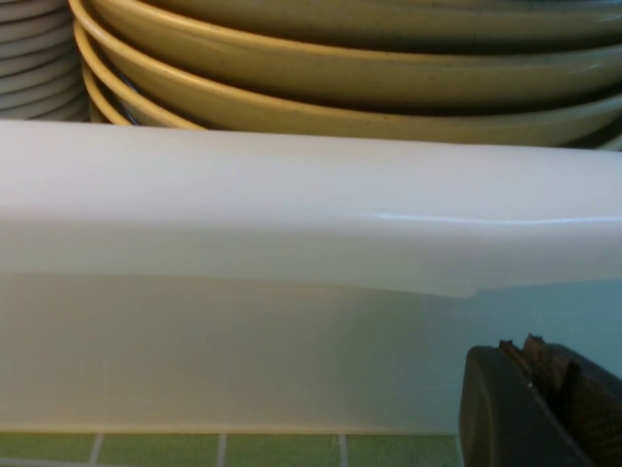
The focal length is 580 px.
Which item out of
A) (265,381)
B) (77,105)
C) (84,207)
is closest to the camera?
(84,207)

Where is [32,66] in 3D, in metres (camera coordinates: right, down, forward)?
(-0.102, -0.061, 0.214)

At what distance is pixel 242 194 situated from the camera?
0.126 meters

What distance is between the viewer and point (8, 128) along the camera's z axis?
0.441 feet

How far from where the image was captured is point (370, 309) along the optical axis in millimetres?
139

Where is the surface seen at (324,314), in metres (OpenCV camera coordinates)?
(0.003, 0.019, 0.141)

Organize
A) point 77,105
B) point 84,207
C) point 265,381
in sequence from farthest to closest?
point 77,105 → point 265,381 → point 84,207

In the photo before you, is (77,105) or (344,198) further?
(77,105)

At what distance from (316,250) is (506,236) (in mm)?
40

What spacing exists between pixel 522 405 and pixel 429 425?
11.2cm

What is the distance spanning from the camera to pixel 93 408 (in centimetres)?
18.6

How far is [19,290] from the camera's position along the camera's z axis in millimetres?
136

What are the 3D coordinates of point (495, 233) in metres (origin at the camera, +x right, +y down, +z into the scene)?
(0.038, 0.000, 0.123)

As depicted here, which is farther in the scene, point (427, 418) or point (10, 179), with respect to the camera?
point (427, 418)

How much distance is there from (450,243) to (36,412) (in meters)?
0.145

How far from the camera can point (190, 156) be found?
0.133 m

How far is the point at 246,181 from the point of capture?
129 mm

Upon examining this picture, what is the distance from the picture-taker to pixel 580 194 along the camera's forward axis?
130 millimetres

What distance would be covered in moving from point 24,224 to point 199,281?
3.9cm

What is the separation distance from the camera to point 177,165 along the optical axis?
129 mm

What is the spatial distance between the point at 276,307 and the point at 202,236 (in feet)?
0.089

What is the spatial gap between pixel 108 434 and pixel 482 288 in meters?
0.140

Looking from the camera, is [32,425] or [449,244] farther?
[32,425]
